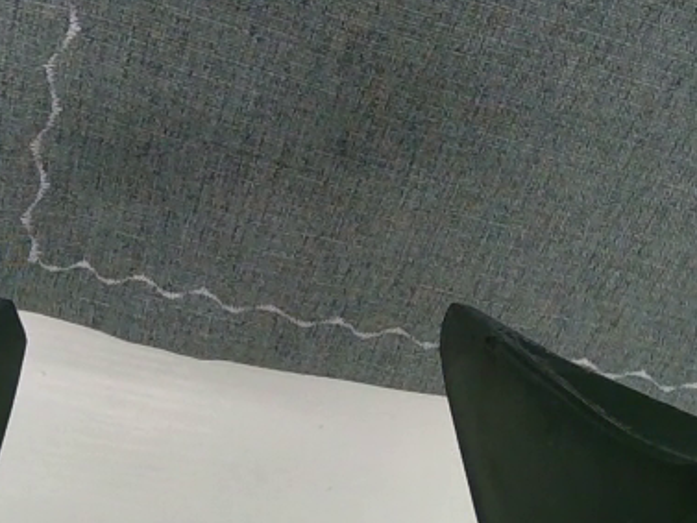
Prompt: Would the gripper have to move left or right to meet the cloth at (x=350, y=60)?
Response: Right.

Prompt: Project the fingertip-to-cloth vector onto the approach axis: how long is it (centimeters)?
Response: About 8.5 centimeters.

